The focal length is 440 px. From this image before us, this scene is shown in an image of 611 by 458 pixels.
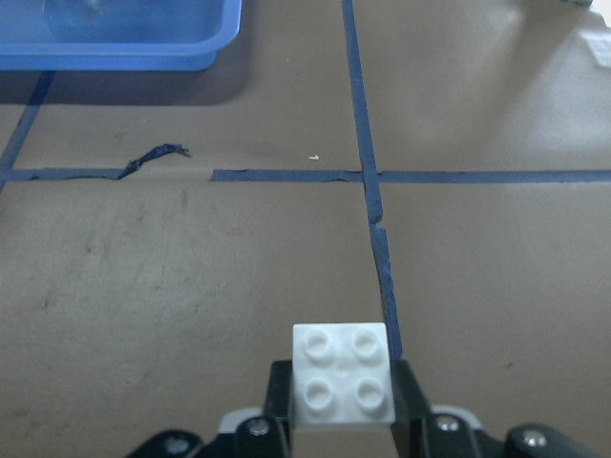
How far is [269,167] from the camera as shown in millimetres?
295

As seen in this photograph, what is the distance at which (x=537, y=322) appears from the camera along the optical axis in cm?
24.0

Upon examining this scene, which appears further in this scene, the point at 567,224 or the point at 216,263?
the point at 567,224

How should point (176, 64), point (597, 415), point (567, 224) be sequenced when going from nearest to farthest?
1. point (597, 415)
2. point (567, 224)
3. point (176, 64)

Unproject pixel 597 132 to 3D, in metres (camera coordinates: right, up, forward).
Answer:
(0.214, 0.072, 0.326)

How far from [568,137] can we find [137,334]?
12.45 inches

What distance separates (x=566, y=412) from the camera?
8.43 inches

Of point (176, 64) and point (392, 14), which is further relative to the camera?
point (392, 14)

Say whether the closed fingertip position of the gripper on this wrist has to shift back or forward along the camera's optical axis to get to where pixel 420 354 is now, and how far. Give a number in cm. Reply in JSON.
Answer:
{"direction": "forward", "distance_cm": 6.8}

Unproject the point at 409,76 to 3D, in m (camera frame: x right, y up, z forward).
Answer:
(0.081, 0.122, 0.355)

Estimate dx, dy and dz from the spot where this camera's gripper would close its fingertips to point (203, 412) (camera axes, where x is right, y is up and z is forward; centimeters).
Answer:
(-6.0, -2.9, 4.9)

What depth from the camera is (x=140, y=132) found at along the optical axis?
0.31 metres

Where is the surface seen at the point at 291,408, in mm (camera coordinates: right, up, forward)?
(-5, -53, 131)

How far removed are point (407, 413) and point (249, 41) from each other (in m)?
0.34

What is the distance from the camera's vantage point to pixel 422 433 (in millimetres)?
111

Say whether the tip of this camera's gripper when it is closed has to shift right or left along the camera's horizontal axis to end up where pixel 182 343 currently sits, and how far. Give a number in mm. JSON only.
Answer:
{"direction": "left", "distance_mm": 75}

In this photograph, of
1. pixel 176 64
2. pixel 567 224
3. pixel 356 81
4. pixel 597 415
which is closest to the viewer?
pixel 597 415

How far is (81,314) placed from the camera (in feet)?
0.77

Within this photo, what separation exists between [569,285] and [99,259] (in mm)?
268

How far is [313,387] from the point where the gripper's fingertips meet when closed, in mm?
23

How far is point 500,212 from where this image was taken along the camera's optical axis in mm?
281

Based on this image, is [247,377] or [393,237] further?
[393,237]

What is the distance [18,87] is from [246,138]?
0.18 m

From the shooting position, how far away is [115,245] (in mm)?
257

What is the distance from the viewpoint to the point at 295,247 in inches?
10.28

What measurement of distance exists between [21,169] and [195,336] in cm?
16.8

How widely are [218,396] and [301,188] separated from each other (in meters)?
0.14
